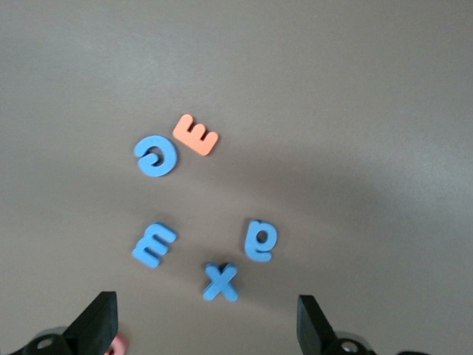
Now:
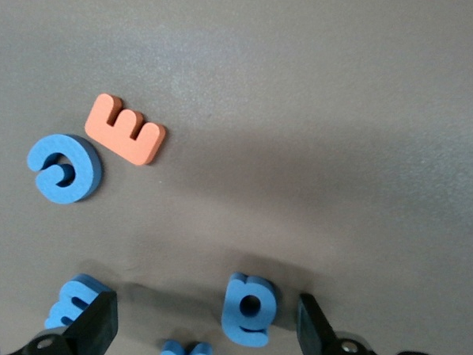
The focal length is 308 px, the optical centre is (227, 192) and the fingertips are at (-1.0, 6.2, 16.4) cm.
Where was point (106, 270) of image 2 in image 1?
[174, 218]
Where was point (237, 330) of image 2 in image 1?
[254, 251]
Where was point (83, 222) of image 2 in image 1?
[163, 188]
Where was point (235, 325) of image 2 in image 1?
[252, 248]
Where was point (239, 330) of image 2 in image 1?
[254, 251]
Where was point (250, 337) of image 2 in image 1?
[261, 256]
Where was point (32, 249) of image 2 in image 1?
[128, 204]
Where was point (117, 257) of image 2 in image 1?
[181, 210]
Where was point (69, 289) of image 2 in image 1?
[151, 229]
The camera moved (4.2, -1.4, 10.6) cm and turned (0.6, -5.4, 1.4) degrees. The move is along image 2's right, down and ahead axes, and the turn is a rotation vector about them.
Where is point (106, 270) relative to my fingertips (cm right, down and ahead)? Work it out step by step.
Same point in image 1: (174, 218)
Lens distortion: small
Corrected for the turn = (174, 218) rotated by (-0.6, 5.4, -1.4) degrees = (204, 222)
Disparity in x = 204 - 106 = 98 px
Pixels from centre = 204 - 227 = -23 px
Depth = (focal length · move right - pixels from centre · move ahead) / disparity = (308 · 4.2 - (-23) · 10.6) / 98 = (1293.6 - (-243.8)) / 98 = 1537.4 / 98 = 15.7 cm
Right of the camera = (x - centre x) · depth / focal length = (106 - 227) · 15.7 / 308 = -6.2 cm
Down from the camera = (y - centre y) · depth / focal length = (270 - 192) · 15.7 / 308 = 4.0 cm
Offset = (right, down, depth) - fingertips = (-6.2, 4.0, 15.7) - (-1.0, 6.2, 16.4) = (-5.2, -2.2, -0.7) cm
Would closing now pinch that exact spot? no
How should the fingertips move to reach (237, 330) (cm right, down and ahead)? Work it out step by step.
Same point in image 1: (254, 251)
Lens distortion: small
Corrected for the turn = (254, 251) rotated by (-0.6, 5.4, -1.4) degrees = (285, 254)
Disparity in y = 254 - 330 = -76 px
Pixels from centre = 254 - 192 = 62 px
Depth = (focal length · move down - pixels from centre · move ahead) / disparity = (308 · (-1.4) - 62 · 10.6) / (-76) = (-431.2 - 657.2) / (-76) = -1088.4 / (-76) = 14.3 cm
Right of the camera = (x - centre x) · depth / focal length = (237 - 227) · 14.3 / 308 = 0.5 cm
Down from the camera = (y - centre y) · depth / focal length = (330 - 192) · 14.3 / 308 = 6.4 cm
Offset = (right, down, depth) - fingertips = (0.5, 6.4, 14.3) - (-1.0, 6.2, 16.4) = (1.5, 0.2, -2.1) cm
Would closing now pinch that exact spot? yes
